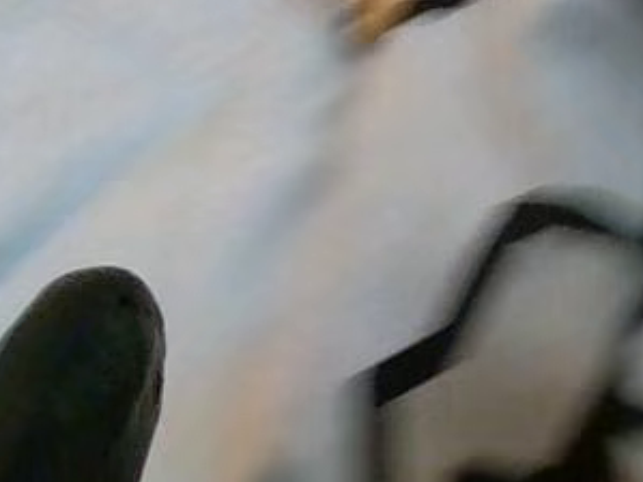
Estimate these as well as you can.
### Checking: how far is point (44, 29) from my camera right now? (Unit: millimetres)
I'd estimate 250 mm.

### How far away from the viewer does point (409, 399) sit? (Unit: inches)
4.7 in or so.

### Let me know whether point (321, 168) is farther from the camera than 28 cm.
no

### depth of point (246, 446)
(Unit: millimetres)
Point (246, 446) sits about 138 mm away.

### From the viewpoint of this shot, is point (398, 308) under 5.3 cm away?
no

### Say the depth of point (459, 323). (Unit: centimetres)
Looks like 12.1 cm.

